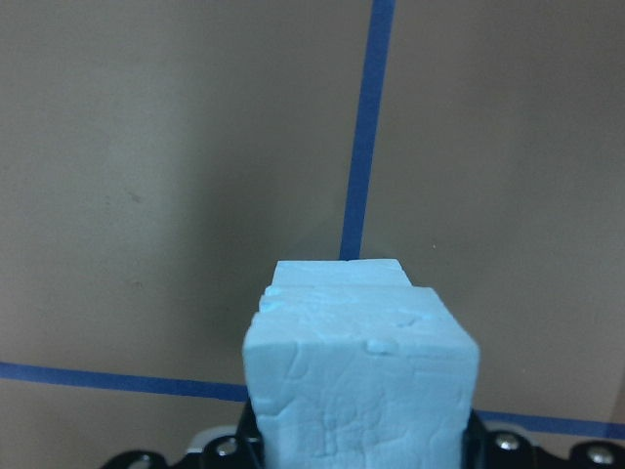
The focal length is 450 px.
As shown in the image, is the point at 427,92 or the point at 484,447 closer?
the point at 484,447

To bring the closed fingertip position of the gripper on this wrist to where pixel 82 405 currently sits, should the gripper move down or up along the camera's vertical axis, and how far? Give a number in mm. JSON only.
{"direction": "down", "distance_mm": 38}

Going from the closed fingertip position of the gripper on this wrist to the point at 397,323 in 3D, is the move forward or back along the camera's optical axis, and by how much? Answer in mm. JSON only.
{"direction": "back", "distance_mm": 24}

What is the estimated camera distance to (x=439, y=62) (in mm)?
209

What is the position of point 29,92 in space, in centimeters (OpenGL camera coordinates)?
(-13.5, 6.8, -21.4)

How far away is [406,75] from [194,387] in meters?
0.20

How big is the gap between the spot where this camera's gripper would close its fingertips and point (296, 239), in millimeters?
92

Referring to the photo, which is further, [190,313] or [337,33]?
[190,313]

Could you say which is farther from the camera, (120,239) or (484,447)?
(120,239)

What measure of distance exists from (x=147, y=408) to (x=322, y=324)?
17.0 cm

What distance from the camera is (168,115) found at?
21.6cm

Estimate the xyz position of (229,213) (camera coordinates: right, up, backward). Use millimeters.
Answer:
(-43, 11, -227)

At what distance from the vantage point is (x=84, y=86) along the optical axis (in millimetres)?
213

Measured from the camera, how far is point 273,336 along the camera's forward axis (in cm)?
12.6

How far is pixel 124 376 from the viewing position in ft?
0.82

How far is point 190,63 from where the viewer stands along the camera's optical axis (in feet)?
0.69

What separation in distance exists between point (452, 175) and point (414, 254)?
0.143 ft

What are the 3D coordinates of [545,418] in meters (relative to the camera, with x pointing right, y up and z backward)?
(0.129, -0.102, -0.253)

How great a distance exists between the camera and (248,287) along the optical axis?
23.6 centimetres

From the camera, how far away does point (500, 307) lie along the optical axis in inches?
9.34

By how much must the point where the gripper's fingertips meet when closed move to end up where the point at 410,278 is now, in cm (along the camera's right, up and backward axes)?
(3.7, 3.5, -7.4)

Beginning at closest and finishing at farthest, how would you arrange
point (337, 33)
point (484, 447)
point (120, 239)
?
1. point (484, 447)
2. point (337, 33)
3. point (120, 239)

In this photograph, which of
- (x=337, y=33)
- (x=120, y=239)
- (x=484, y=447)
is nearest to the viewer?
(x=484, y=447)

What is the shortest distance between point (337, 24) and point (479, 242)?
0.12m

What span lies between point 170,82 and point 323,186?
0.09 metres

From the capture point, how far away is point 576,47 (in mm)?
206

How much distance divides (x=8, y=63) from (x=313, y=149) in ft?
0.49
